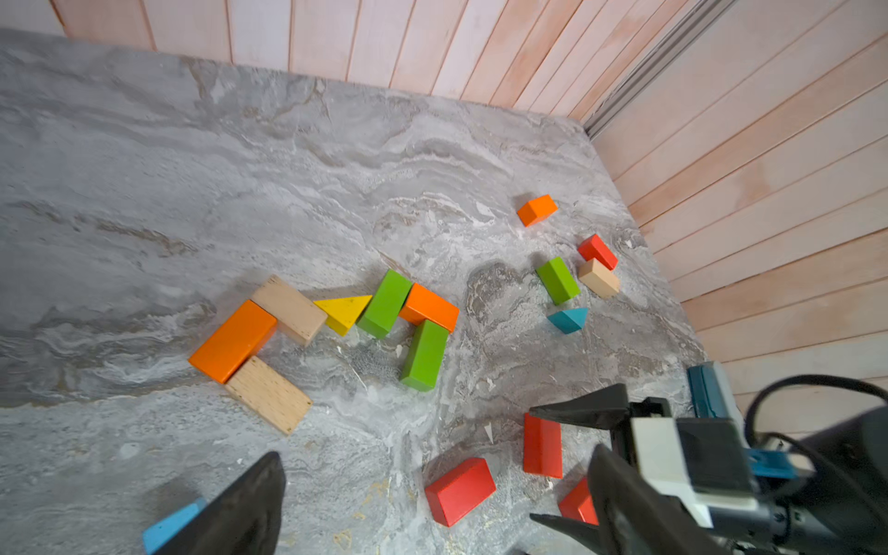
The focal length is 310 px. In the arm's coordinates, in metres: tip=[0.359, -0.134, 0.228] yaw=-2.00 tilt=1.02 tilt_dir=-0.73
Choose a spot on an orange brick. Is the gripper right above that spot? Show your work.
Orange brick: pixel (430, 307)
Spot straight below the gripper: (331, 458)
Error right in the image ≈ 0.076 m
Error up in the image ≈ 0.130 m
Image right, in the arm's axes = (cos(yaw), sin(yaw)) = (cos(-2.00), sin(-2.00)) = (-0.416, -0.909)
Image up, in the arm's axes = (-sin(yaw), cos(yaw)) = (0.909, -0.416)
Move = error right × image right + error up × image up = 0.076 × (-0.416, -0.909) + 0.130 × (0.909, -0.416) = (0.087, -0.123) m
Target = tip + move = (0.359, -0.134) + (0.087, -0.123) = (0.446, -0.257) m
Length of the move = √(0.087² + (-0.123)²) = 0.151 m
Lined up (within 0.02 m)? 0.151 ≥ 0.02, so no
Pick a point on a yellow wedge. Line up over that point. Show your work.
Yellow wedge: pixel (343, 312)
Spot straight below the gripper: (331, 458)
Error right in the image ≈ -0.011 m (as if seen from straight overhead; perspective puts the point's pixel right of the landing spot)
Error up in the image ≈ 0.113 m
Image right, in the arm's axes = (cos(yaw), sin(yaw)) = (cos(-2.00), sin(-2.00)) = (-0.416, -0.909)
Image up, in the arm's axes = (-sin(yaw), cos(yaw)) = (0.909, -0.416)
Move = error right × image right + error up × image up = -0.011 × (-0.416, -0.909) + 0.113 × (0.909, -0.416) = (0.107, -0.037) m
Target = tip + move = (0.359, -0.134) + (0.107, -0.037) = (0.466, -0.171) m
Length of the move = √(0.107² + (-0.037)²) = 0.113 m
Lined up already (within 0.02 m)? 0.113 ≥ 0.02, so no
